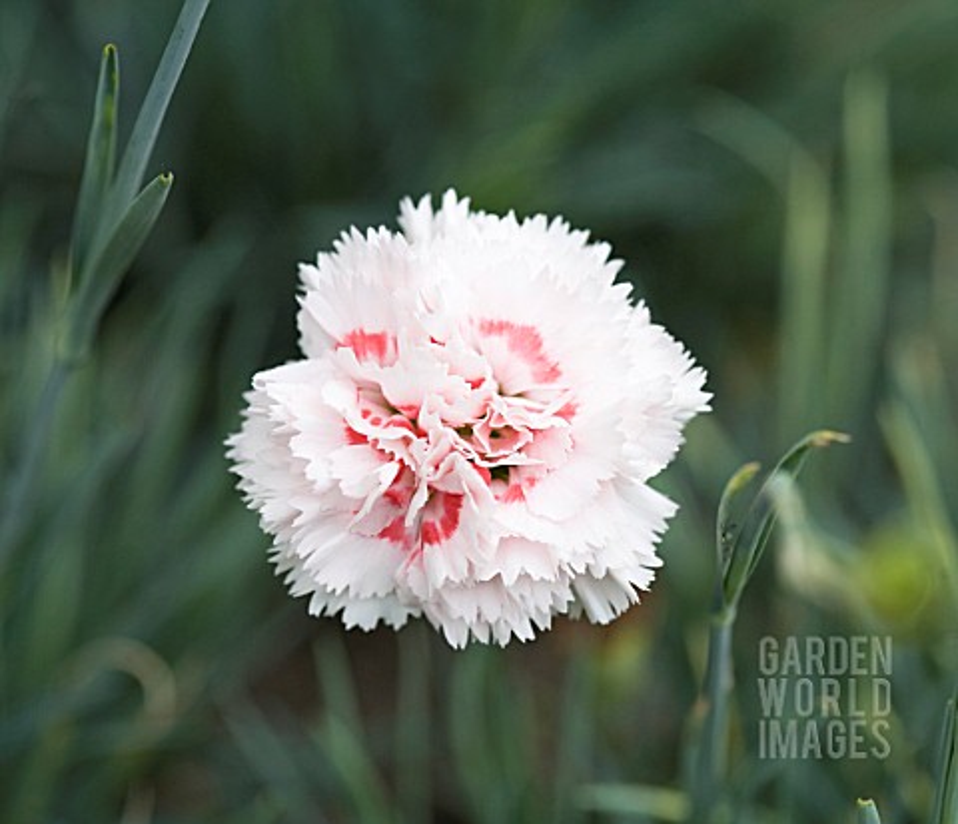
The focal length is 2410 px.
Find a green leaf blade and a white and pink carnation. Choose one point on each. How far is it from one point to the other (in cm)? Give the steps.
Green leaf blade: pixel (98, 158), depth ≈ 26.9 cm
White and pink carnation: pixel (468, 427), depth ≈ 24.6 cm
Offset in the image plane ≈ 5.1 cm
Depth offset = 26.9 - 24.6 = 2.3 cm
Total distance = √(offset in the image plane² + depth offset²) = √(5.1² + 2.3²) = 5.6 cm
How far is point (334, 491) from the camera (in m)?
0.24
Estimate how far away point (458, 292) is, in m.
0.24
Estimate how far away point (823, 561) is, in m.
0.36
